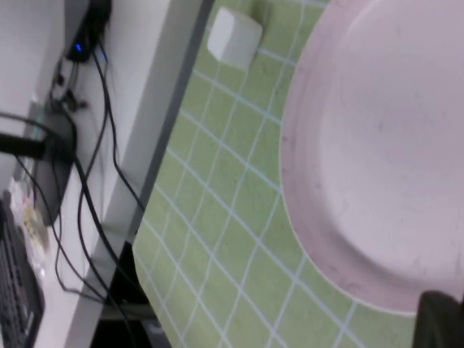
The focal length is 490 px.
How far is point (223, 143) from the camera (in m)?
0.40
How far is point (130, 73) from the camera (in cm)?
57.1
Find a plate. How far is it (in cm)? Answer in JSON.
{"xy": [400, 144], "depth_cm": 25.4}
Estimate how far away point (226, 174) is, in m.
0.39
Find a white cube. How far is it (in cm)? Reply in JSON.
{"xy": [236, 34], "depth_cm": 36.3}
